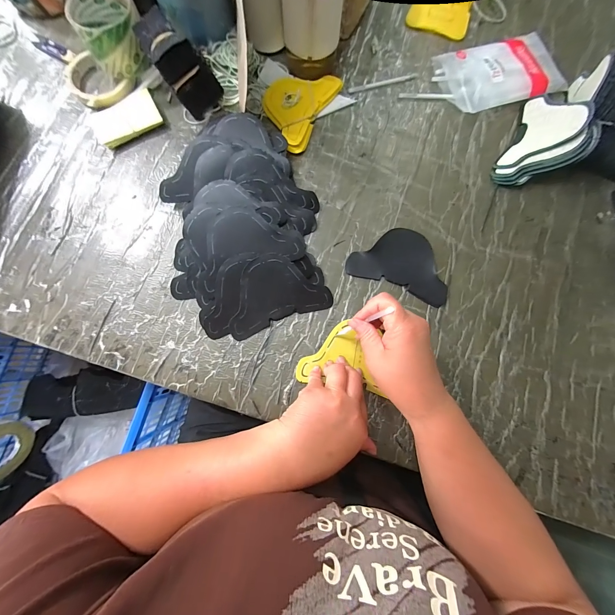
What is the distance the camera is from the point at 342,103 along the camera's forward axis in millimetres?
415

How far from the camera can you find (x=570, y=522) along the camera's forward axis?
0.319 m

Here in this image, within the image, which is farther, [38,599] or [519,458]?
[519,458]

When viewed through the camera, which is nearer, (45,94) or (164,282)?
(164,282)

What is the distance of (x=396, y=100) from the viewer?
0.417 metres

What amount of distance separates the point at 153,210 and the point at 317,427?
35.9cm

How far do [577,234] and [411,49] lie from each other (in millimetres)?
380

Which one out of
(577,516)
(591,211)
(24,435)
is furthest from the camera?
(24,435)

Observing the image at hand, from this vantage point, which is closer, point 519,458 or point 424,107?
point 519,458

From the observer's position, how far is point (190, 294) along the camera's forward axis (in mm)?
361

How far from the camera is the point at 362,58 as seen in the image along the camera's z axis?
0.433 metres

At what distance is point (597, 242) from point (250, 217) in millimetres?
472

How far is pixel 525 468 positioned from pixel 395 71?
0.581 meters

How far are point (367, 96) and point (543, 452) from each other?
538mm

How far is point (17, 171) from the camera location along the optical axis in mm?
391

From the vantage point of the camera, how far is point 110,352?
347mm

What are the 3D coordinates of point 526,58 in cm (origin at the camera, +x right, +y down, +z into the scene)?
(32.6, -37.1, 40.3)

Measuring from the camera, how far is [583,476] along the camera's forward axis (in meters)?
0.323

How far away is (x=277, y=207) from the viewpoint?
14.39 inches

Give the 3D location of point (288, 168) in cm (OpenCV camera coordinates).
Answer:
(-2.7, -19.3, 37.9)

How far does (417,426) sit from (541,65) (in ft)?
1.792

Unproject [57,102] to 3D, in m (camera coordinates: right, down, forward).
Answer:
(-0.381, -0.313, 0.416)

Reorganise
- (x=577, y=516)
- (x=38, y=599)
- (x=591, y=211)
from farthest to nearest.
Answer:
(x=591, y=211) → (x=577, y=516) → (x=38, y=599)
